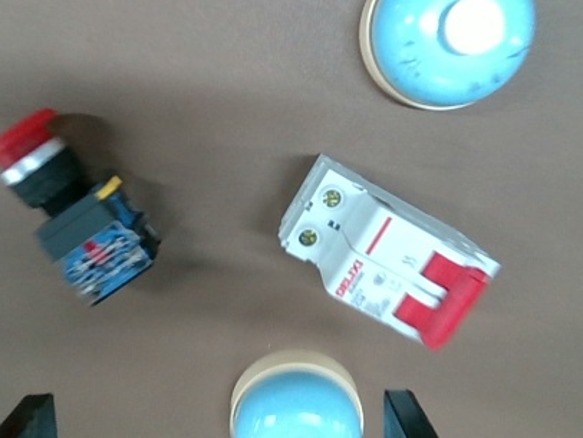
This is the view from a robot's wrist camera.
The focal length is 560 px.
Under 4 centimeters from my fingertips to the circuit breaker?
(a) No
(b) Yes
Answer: (a) No
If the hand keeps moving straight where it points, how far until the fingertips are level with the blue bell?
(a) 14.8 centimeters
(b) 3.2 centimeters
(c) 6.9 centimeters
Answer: (c) 6.9 centimeters
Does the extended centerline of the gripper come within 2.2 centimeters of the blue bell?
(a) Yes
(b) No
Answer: (b) No
